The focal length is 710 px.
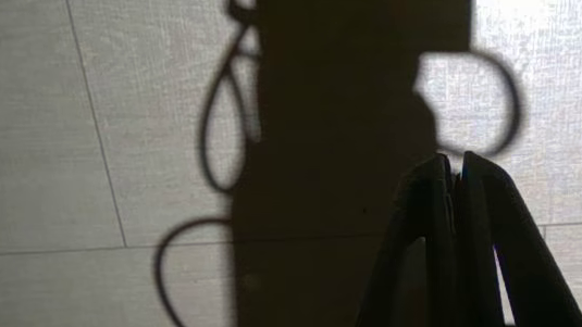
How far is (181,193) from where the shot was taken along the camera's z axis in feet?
1.597

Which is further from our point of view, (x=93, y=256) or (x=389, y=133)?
(x=93, y=256)

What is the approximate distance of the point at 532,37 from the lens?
41.3 cm

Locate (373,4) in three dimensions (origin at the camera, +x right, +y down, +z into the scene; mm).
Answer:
(51, -94, 423)

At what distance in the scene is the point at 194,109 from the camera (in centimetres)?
46.4

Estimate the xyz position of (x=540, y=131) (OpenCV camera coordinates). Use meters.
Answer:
(0.157, -0.020, 0.431)

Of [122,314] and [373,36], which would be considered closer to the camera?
[373,36]

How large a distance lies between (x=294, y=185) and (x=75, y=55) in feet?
0.513

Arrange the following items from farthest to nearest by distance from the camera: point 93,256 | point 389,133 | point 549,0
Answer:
point 93,256, point 389,133, point 549,0

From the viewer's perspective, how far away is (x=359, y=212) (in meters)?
0.469

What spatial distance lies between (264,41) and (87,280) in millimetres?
220

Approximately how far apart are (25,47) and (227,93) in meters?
0.127

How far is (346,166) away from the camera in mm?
460

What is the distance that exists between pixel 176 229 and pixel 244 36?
143mm

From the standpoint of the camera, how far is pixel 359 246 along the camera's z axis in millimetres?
478

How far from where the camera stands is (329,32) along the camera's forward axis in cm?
43.3

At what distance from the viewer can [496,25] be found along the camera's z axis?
41.4 cm

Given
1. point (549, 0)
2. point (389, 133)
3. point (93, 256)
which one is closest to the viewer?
point (549, 0)

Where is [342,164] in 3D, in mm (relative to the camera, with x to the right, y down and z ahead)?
(35, 1, 460)

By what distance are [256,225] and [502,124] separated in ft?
0.578

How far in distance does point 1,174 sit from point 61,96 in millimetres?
75

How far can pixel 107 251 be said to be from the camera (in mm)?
513

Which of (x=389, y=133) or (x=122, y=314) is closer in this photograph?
(x=389, y=133)
